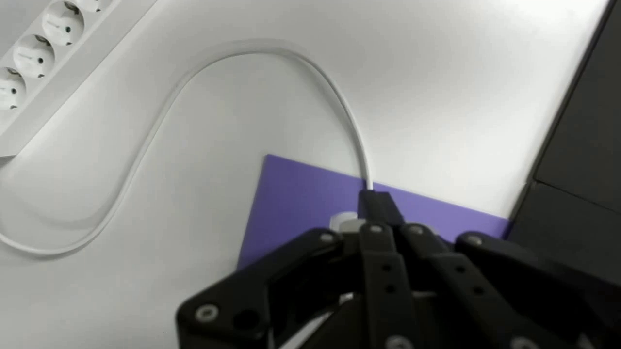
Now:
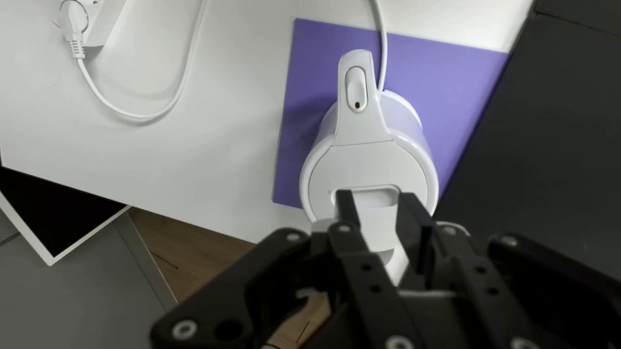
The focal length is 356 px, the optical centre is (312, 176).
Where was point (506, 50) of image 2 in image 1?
[506, 216]
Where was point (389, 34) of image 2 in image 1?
[376, 184]
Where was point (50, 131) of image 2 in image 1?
out of view
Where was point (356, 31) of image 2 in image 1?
[338, 177]
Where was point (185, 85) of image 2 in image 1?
[114, 215]
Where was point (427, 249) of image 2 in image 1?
on the gripper
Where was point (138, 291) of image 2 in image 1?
out of view
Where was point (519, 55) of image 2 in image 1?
[521, 224]
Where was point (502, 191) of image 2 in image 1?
out of view
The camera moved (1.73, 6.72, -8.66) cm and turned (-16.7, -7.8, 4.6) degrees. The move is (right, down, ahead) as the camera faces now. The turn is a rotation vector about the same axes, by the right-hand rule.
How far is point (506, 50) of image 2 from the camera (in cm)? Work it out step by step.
Match in image 1: (506, 216)
Lens distortion: small
Corrected for the turn = (506, 216) rotated by (16.7, 7.8, -4.6) degrees = (577, 90)
Disparity in x = 577 - 506 = 71 px
Pixels from centre = 577 - 312 = 265 px
Depth = (focal length * move right - pixels from centre * move ahead) / disparity = (356 * 1.73 - 265 * (-8.66)) / 71 = (615.88 - (-2294.9)) / 71 = 2910.78 / 71 = 41.0 cm
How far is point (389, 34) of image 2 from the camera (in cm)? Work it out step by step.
Match in image 1: (376, 184)
Lens distortion: small
Corrected for the turn = (376, 184) rotated by (16.7, 7.8, -4.6) degrees = (428, 68)
Disparity in x = 428 - 389 = 39 px
Pixels from centre = 428 - 312 = 116 px
Depth = (focal length * move right - pixels from centre * move ahead) / disparity = (356 * 1.73 - 116 * (-8.66)) / 39 = (615.88 - (-1004.56)) / 39 = 1620.44 / 39 = 41.5 cm
